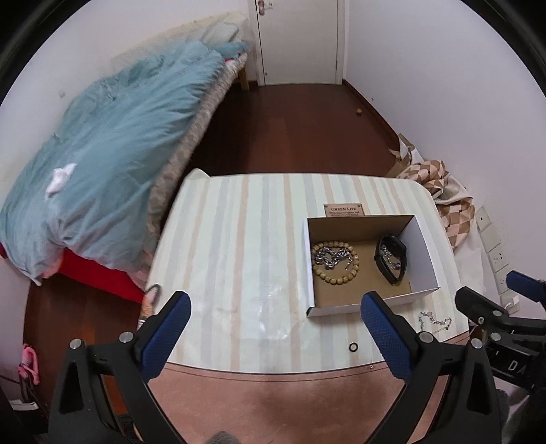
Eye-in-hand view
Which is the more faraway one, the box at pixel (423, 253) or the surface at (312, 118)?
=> The surface at (312, 118)
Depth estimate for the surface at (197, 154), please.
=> 124.3cm
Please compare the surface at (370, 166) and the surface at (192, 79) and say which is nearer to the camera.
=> The surface at (192, 79)
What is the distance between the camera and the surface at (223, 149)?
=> 124.7cm
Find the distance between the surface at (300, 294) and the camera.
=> 29.5cm
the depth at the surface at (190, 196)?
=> 41.6cm
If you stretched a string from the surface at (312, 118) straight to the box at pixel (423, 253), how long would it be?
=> 148.0cm
